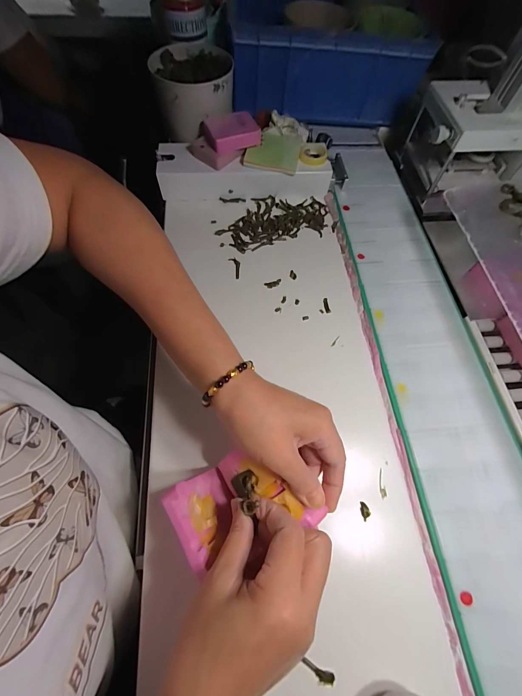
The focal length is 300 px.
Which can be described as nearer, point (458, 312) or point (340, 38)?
point (458, 312)

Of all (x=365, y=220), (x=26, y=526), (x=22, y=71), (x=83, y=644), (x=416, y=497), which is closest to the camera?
(x=26, y=526)

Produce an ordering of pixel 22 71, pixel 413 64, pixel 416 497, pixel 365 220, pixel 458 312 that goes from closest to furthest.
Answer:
pixel 416 497
pixel 458 312
pixel 365 220
pixel 413 64
pixel 22 71

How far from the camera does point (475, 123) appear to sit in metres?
0.402

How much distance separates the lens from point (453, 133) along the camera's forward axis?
1.329ft

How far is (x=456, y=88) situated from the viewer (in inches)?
17.27

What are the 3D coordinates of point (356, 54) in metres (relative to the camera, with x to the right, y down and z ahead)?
(0.152, -0.470, 0.481)

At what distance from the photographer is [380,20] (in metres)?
0.512

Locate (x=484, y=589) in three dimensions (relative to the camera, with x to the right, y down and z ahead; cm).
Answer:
(19.4, 20.9, 26.1)

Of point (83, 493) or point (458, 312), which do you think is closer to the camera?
point (83, 493)

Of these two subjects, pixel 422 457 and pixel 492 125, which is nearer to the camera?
pixel 422 457

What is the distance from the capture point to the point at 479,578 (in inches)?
10.39

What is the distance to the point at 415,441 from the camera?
12.50 inches

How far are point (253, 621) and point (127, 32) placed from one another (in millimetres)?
1113

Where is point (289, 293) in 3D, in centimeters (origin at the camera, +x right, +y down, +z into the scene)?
(3.7, -7.2, 39.8)

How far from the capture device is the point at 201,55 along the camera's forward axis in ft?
1.461

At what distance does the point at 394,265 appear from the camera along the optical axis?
0.416m

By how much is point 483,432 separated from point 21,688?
16.15 inches

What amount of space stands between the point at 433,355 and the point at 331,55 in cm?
50.9

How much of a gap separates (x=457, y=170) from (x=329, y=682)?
64.1 cm

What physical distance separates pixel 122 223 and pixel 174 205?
0.275m

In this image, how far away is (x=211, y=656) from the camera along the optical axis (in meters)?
0.164

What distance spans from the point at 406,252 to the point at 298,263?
6.14 inches
